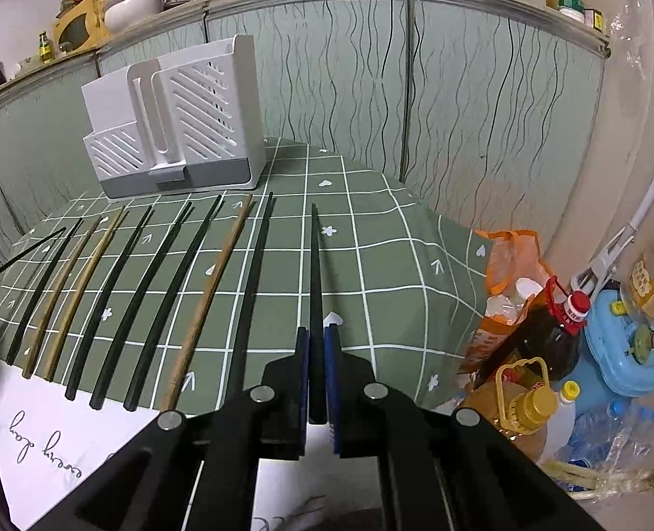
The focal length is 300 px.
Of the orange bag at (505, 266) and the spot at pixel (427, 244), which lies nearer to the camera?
spot at pixel (427, 244)

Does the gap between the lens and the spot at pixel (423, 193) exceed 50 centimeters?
yes

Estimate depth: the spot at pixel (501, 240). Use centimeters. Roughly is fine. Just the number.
55

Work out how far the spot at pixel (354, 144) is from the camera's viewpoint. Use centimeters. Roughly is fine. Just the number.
62

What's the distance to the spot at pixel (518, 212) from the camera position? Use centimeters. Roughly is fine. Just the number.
60

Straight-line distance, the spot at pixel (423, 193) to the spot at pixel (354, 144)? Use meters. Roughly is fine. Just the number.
0.19

